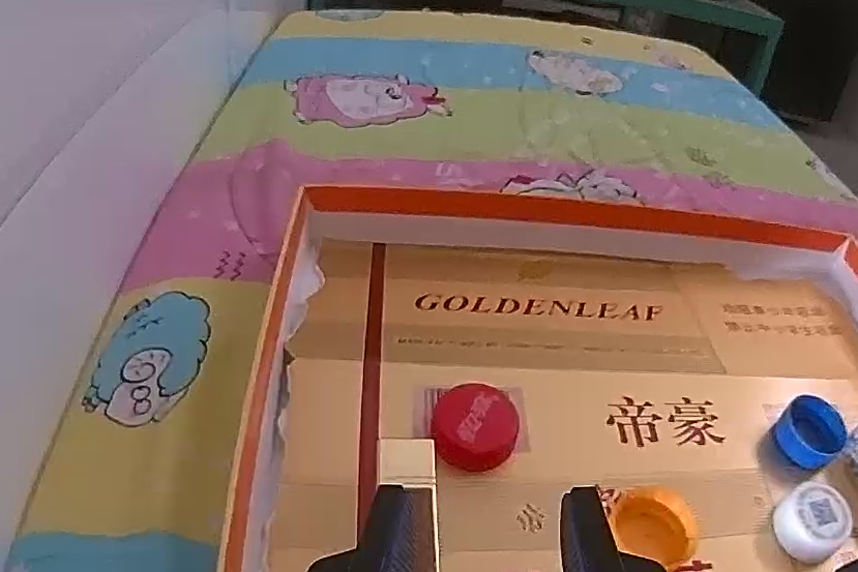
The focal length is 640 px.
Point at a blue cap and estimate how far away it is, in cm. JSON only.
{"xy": [810, 430], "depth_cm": 24.1}
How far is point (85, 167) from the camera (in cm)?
22.6
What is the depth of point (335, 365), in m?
0.234
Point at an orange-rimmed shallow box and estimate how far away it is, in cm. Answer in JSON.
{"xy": [578, 206], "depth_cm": 30.2}
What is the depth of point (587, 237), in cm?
31.2
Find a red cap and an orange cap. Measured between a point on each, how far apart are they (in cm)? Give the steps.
Red cap: pixel (474, 425), depth: about 21.1 cm
Orange cap: pixel (655, 523), depth: about 20.3 cm
Offset in the image plane: about 6.9 cm
Depth offset = 21.1 - 20.3 = 0.8 cm
Straight-line distance = sqrt(offset in the image plane^2 + depth offset^2) = sqrt(6.9^2 + 0.8^2) = 6.9 cm
